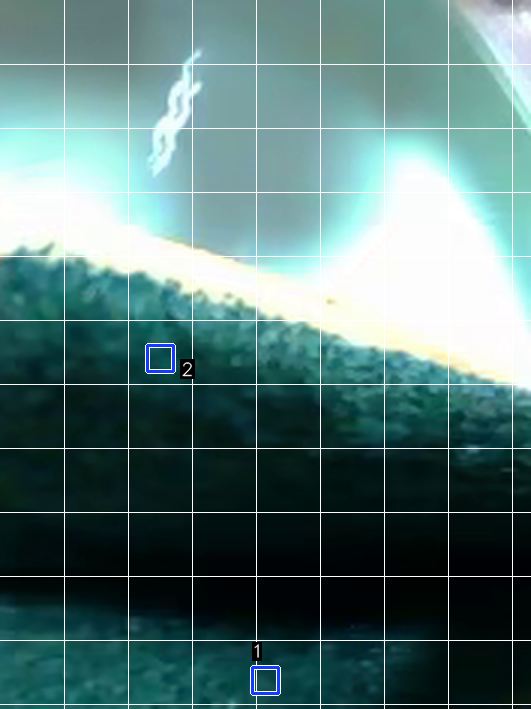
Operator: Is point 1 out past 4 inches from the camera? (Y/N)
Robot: N.
